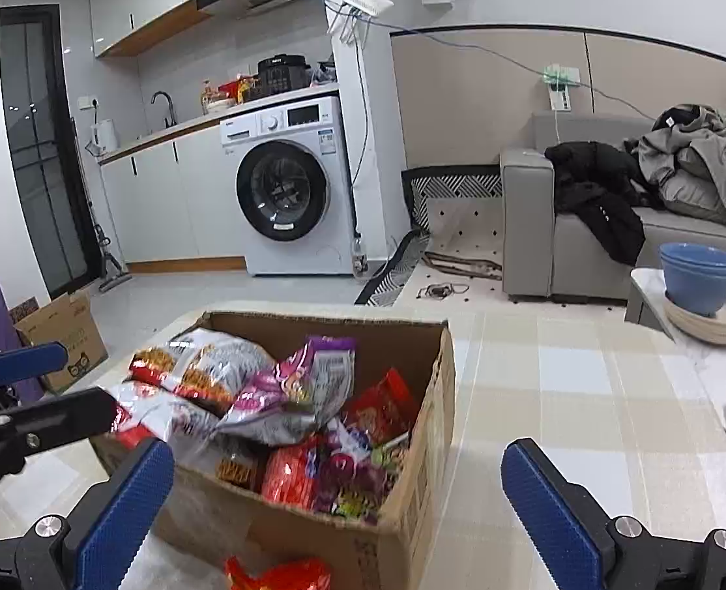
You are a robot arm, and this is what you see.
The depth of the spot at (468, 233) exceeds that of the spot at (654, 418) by 1.911 meters.
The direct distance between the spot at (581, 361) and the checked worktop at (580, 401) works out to 0.070 meters.
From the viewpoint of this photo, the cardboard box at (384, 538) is 0.125 meters away.
